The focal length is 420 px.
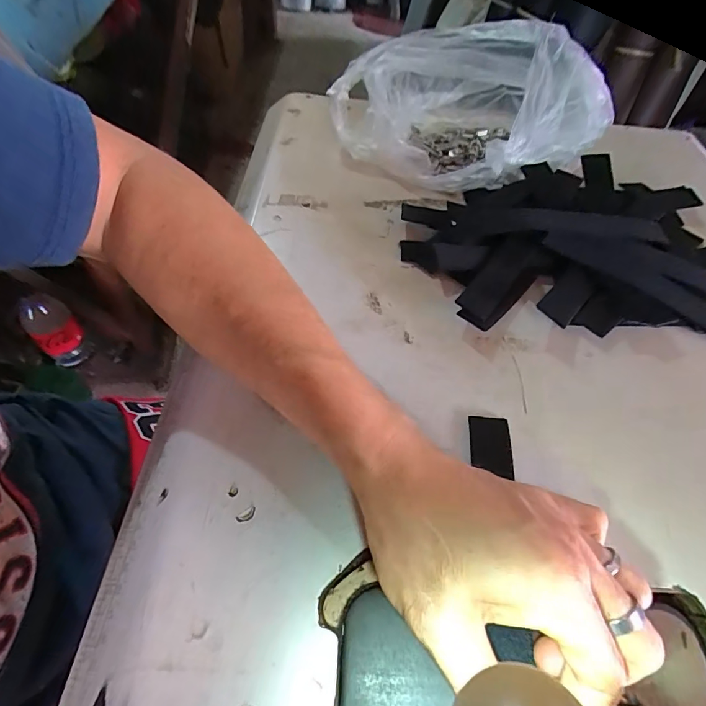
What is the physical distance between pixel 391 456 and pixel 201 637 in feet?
0.393

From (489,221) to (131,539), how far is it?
32.5 cm

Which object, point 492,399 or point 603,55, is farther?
point 603,55

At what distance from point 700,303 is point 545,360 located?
0.483ft

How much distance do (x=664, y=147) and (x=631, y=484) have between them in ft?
1.353

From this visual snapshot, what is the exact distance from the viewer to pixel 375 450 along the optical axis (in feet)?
0.616

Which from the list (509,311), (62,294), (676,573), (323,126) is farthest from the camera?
(62,294)

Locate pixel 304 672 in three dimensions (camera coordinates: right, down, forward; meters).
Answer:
(-0.022, 0.142, 0.187)

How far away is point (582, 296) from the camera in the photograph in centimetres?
31.1

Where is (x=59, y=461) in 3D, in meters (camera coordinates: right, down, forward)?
(-0.275, 0.102, 0.397)

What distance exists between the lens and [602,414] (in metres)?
0.268

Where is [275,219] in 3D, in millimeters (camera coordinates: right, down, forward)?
(-66, -115, 362)

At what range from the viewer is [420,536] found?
0.563 feet

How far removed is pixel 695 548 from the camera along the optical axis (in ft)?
0.742

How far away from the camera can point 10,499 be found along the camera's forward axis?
0.288 meters

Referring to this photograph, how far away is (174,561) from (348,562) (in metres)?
0.087

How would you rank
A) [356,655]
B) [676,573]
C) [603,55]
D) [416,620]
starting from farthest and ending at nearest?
[603,55] > [676,573] > [356,655] > [416,620]

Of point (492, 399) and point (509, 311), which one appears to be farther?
point (509, 311)

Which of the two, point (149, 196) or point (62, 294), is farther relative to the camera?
point (62, 294)

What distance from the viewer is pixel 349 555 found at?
214 millimetres

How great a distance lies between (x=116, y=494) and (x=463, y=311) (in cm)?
36.5

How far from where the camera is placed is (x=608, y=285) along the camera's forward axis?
0.323m

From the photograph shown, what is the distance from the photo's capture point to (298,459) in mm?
241
